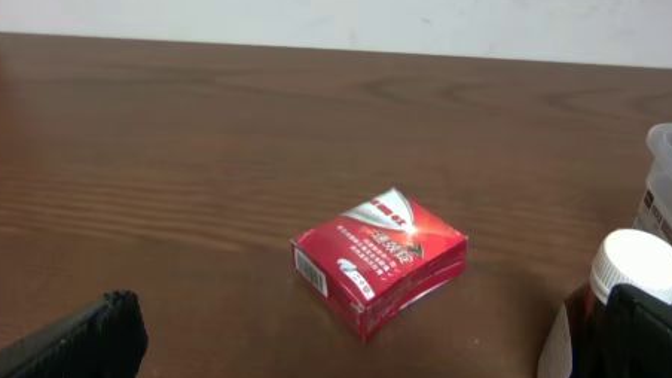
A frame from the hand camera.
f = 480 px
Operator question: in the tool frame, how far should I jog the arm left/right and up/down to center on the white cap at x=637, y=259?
It's 4.2 in right and 1.9 in down.
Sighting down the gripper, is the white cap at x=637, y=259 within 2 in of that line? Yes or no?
No.
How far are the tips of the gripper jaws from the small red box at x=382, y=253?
Something like 7.4 in.
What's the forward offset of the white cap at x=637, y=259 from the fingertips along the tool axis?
2.9 in from the fingertips.
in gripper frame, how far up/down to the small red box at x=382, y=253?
It's 4.3 in down in the gripper's frame.
